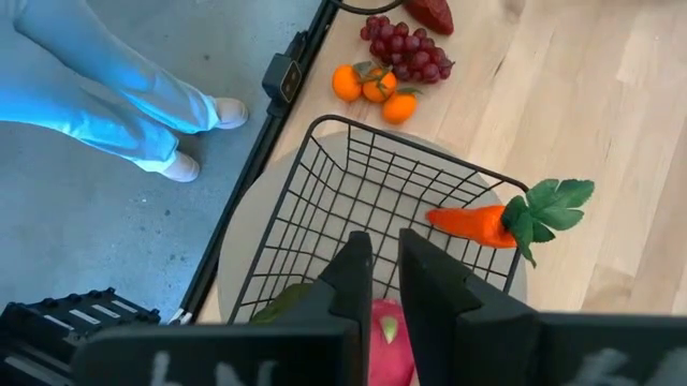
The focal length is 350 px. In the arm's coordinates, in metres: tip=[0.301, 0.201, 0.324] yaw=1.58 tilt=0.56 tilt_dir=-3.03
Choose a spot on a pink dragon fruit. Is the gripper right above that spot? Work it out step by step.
Pink dragon fruit: pixel (387, 326)
Spot straight below the gripper: (368, 260)
Gap right in the image ≈ 0.016 m
Gap up in the image ≈ -0.063 m
Image right, in the arm's axes = (cos(yaw), sin(yaw)) = (cos(1.58), sin(1.58)) = (-0.009, 1.000)
Image up, in the arm's axes = (-sin(yaw), cos(yaw)) = (-1.000, -0.009)
Move = gap right × image right + gap up × image up = 0.016 × (-0.009, 1.000) + (-0.063) × (-1.000, -0.009) = (0.063, 0.017) m
New position = tip + move = (0.301, 0.201) + (0.063, 0.017) = (0.364, 0.218) m
Length of the move = √(0.063² + 0.017²) = 0.065 m
Lined up (within 0.02 m)? 0.065 ≥ 0.02, so no
